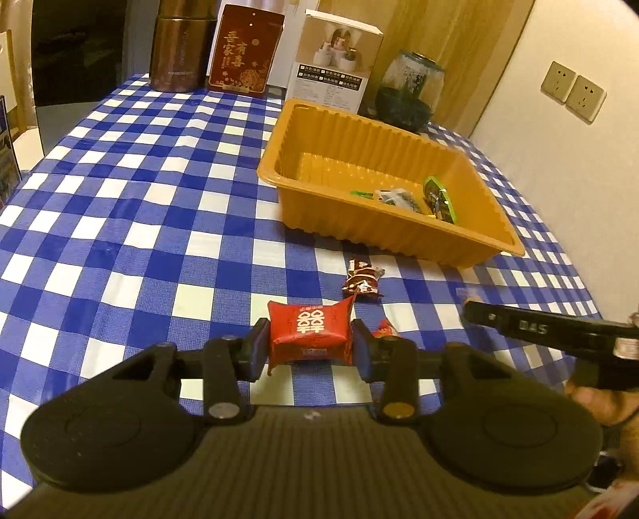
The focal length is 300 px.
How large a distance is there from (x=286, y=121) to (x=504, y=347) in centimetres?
32.8

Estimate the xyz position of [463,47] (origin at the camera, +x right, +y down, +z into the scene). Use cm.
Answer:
(36.3, -49.3, 51.8)

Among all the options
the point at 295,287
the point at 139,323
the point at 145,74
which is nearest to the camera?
the point at 139,323

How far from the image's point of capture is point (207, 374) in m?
0.07

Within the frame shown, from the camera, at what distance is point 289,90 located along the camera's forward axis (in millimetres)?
463

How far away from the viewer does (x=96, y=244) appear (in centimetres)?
19.8

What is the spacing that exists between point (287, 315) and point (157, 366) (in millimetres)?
84

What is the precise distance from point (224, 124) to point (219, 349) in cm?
38.0

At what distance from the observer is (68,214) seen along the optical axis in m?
0.20

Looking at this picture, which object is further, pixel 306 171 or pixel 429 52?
pixel 429 52

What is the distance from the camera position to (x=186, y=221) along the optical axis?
24.5cm

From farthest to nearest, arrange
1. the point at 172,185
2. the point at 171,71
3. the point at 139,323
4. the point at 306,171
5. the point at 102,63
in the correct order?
the point at 102,63 → the point at 171,71 → the point at 306,171 → the point at 172,185 → the point at 139,323

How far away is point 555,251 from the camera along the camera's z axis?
0.43 meters

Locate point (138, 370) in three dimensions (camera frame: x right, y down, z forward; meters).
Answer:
(-0.051, 0.035, 0.073)

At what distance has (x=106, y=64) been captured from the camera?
0.52 meters

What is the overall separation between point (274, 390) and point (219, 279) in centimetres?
9.2

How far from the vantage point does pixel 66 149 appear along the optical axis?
25.9 centimetres

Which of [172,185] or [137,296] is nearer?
[137,296]

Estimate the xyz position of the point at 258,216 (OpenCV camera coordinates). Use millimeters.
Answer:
(-50, -35, 276)

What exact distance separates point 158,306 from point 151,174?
0.16 m

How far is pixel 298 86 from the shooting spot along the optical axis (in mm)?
458

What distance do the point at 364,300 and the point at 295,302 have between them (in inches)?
2.37

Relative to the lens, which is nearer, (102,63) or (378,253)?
(378,253)
